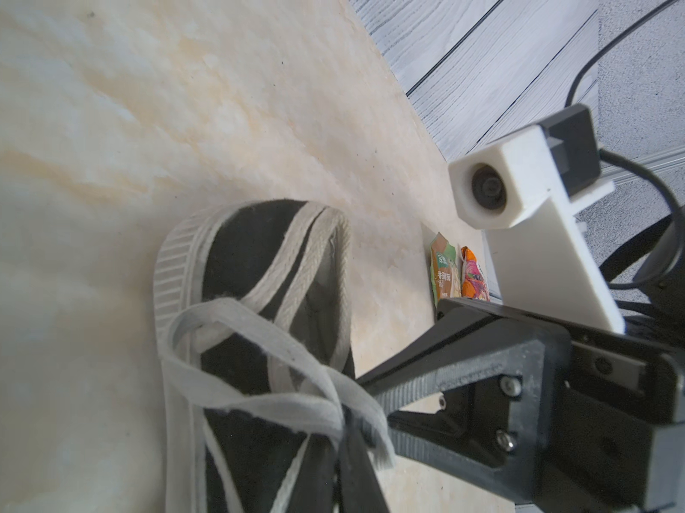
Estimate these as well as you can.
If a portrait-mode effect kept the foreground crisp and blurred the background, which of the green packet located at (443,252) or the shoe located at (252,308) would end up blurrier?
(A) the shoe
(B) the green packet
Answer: B
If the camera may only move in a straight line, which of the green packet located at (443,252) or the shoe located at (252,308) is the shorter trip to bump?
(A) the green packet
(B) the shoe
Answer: B
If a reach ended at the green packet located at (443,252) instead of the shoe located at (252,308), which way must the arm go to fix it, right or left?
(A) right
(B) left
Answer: B
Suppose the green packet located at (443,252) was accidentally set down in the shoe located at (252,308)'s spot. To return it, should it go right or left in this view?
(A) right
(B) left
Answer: A
